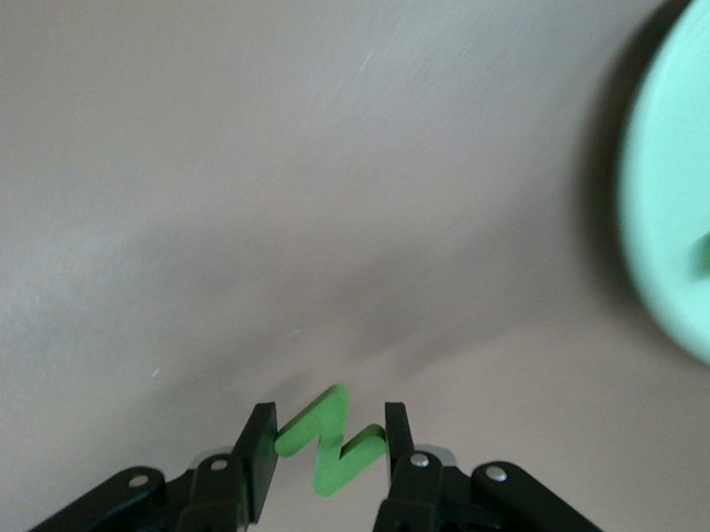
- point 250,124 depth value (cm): 18.2
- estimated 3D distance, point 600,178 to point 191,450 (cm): 23.4
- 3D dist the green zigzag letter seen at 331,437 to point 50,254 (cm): 14.8
